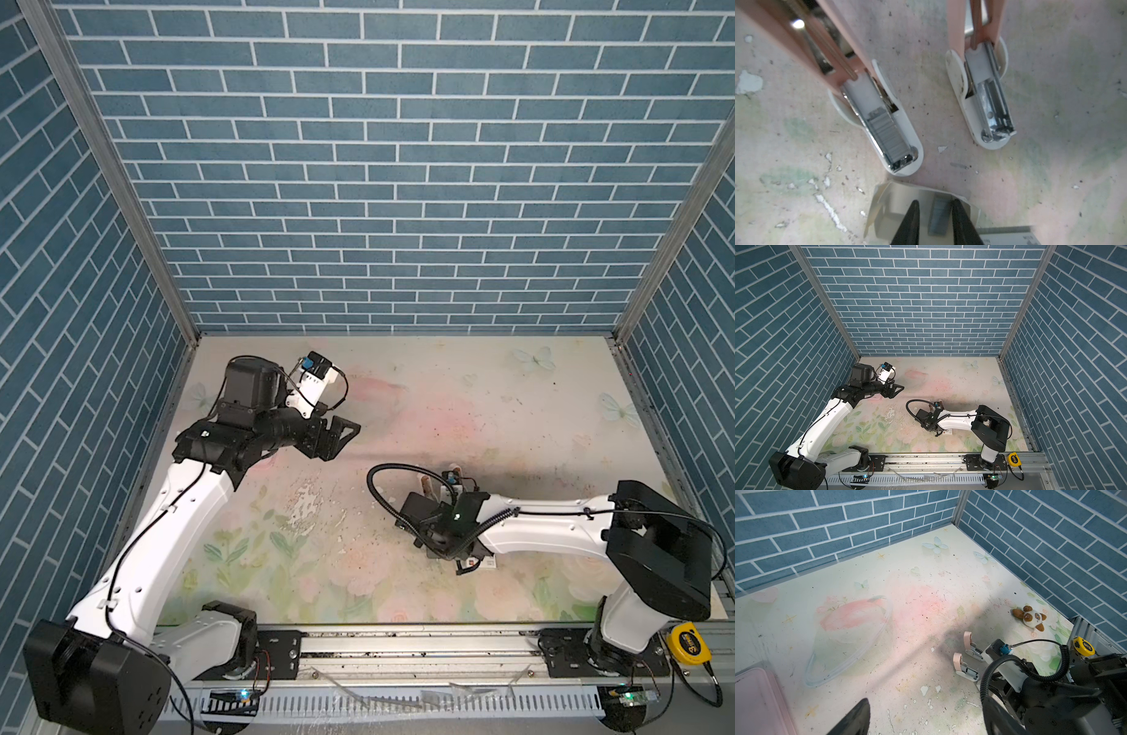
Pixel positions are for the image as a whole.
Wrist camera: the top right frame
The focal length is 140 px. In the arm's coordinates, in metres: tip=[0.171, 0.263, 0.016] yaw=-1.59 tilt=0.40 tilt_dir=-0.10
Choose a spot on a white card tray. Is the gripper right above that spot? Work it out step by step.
White card tray: pixel (892, 203)
Going straight down, the gripper lands at: (932, 207)
Offset right in the picture ≈ -0.028 m
Offset up in the picture ≈ 0.001 m
Picture right, in the arm's axes = (cos(yaw), sin(yaw)) = (cos(-1.59), sin(-1.59)) = (-0.019, -1.000)
Picture up, in the arm's axes = (-sin(yaw), cos(yaw)) = (1.000, -0.019)
Move = offset right * picture right + offset up * picture up = -0.028 * (-0.019, -1.000) + 0.001 * (1.000, -0.019) = (0.002, 0.028) m
New position = tip + move = (0.171, 0.263) + (0.002, 0.028) = (0.173, 0.291) m
Distance to move = sqrt(0.002^2 + 0.028^2) = 0.028 m
Lined up (within 0.02 m)? 0.028 >= 0.02, so no
